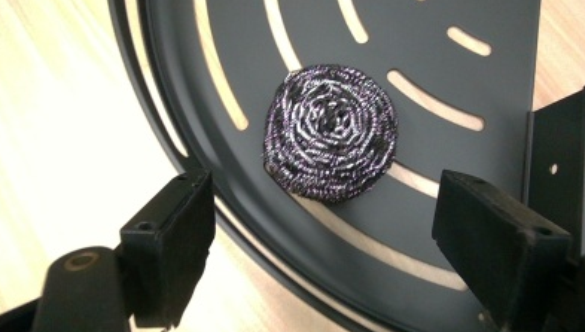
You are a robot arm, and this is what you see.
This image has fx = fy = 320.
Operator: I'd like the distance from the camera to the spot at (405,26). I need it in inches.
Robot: 7.0
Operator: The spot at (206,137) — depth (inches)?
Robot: 6.8
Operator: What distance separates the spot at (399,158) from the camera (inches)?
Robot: 6.7
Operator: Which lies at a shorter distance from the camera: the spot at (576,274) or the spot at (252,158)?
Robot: spot at (576,274)
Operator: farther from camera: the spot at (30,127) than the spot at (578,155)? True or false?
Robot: true
